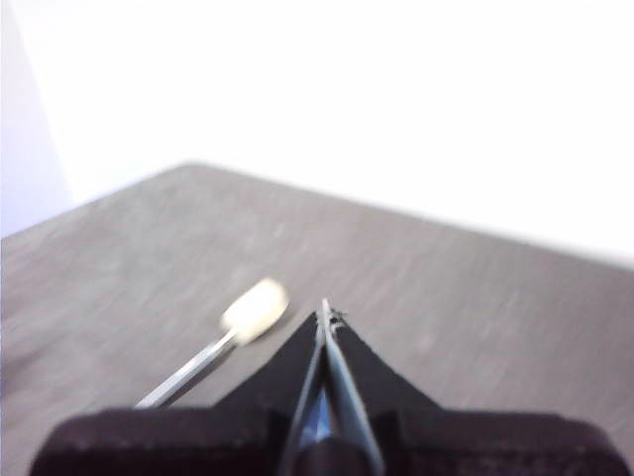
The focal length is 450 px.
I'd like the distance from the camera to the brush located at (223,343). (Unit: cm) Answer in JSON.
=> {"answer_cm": 56.4}
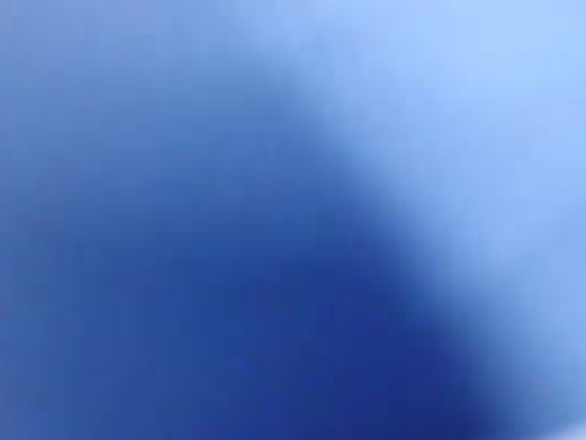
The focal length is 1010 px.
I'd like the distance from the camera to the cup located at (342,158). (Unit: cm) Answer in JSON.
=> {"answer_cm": 12.6}
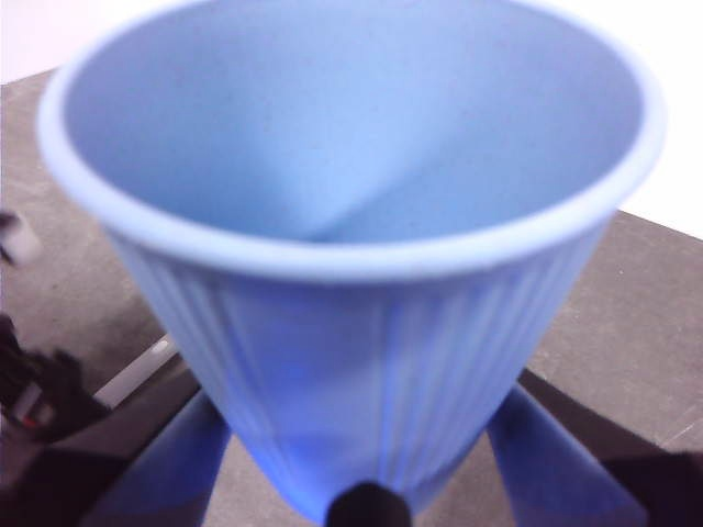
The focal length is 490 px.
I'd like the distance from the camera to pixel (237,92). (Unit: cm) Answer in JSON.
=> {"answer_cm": 9.5}
